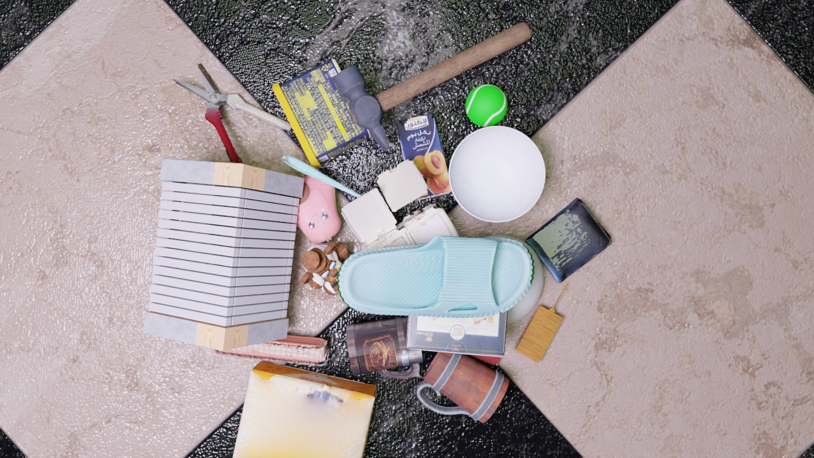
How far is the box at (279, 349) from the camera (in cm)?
92.0
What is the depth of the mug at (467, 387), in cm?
91.0
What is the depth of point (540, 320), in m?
0.92
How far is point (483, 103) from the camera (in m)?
0.88
